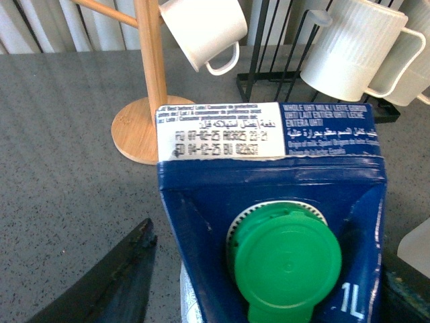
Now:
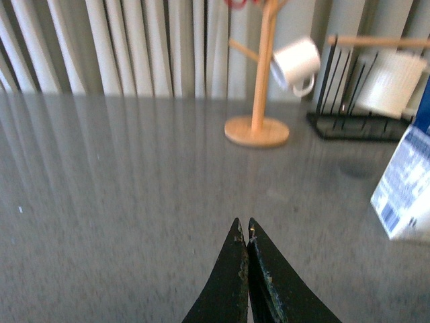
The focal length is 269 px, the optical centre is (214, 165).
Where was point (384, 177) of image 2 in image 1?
hidden
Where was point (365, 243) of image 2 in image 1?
out of view
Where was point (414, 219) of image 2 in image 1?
out of view
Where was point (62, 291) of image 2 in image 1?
out of view
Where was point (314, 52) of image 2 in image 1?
[233, 9]
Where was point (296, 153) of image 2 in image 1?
hidden
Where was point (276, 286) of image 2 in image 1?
on the gripper
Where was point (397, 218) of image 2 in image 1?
out of view
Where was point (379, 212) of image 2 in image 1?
hidden
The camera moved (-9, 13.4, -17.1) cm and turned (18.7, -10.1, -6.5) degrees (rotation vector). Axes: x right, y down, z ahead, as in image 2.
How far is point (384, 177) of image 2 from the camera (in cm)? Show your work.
Same point in image 1: hidden, so can't triangulate
Depth by eye ≈ 33.1 cm
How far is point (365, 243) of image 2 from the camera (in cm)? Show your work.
Same point in image 1: out of view, so can't triangulate
Depth by eye ≈ 29.4 cm
